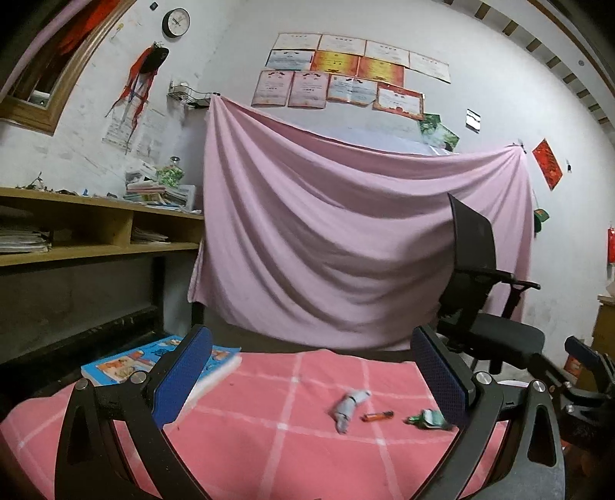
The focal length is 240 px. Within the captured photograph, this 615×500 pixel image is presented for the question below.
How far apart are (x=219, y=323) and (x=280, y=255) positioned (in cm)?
49.5

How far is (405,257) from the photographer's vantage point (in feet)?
3.288

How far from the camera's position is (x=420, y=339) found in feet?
0.313

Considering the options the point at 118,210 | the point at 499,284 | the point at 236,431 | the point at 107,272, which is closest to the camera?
the point at 236,431

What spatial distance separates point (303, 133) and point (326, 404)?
1.071 m

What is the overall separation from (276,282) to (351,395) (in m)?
0.808

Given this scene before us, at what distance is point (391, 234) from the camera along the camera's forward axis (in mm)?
1019

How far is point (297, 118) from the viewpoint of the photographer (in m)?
1.062

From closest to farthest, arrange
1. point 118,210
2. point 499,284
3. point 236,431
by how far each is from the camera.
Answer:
point 236,431 → point 118,210 → point 499,284

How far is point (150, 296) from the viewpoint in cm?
112.6

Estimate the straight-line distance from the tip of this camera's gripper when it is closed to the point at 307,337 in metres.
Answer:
0.954

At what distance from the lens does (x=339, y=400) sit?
10.32 inches

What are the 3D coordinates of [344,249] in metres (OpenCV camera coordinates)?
(0.152, -0.044, 1.004)

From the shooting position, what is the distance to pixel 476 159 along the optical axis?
96.5 cm

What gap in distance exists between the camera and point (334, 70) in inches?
40.26

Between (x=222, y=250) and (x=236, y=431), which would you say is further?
(x=222, y=250)

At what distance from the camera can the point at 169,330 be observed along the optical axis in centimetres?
119.8

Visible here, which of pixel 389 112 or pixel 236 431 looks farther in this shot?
pixel 389 112

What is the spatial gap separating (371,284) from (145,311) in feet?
3.890

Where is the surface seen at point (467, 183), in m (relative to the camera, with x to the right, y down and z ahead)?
(0.829, -0.398, 0.981)

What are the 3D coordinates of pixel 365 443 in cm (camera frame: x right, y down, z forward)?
(5.8, 18.8, 18.2)

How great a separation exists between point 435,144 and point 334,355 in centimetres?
118.4

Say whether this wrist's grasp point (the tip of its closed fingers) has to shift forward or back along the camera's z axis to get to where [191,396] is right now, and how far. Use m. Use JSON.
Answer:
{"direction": "forward", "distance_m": 0.071}

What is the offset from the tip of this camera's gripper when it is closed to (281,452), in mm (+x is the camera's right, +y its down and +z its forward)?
(-24, 139, 29)

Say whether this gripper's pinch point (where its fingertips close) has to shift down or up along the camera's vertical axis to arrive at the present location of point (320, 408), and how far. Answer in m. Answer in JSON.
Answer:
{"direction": "down", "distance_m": 0.140}

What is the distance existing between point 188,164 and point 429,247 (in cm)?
131.4
